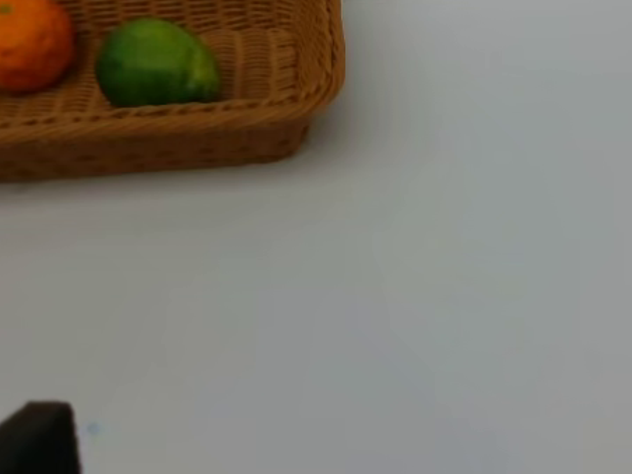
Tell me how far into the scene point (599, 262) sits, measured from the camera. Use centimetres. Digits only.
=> 49.1
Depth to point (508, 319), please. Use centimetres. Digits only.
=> 46.9
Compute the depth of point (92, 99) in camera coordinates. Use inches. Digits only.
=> 24.5
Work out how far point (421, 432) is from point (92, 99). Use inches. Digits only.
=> 13.8
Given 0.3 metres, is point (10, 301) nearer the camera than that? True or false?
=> false
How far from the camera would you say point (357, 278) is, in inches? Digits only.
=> 19.5
